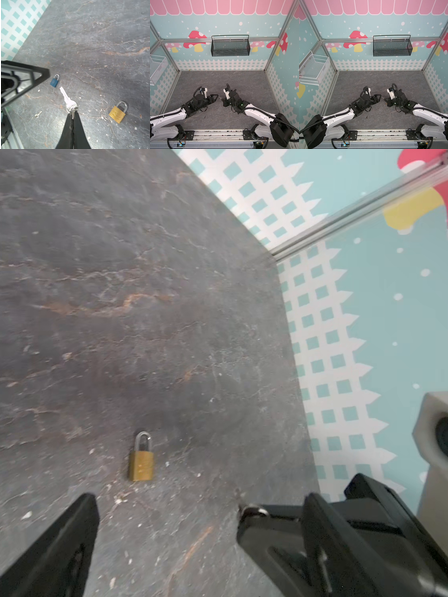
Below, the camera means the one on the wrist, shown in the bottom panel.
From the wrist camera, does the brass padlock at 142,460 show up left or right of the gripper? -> left
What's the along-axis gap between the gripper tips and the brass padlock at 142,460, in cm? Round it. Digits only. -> 12
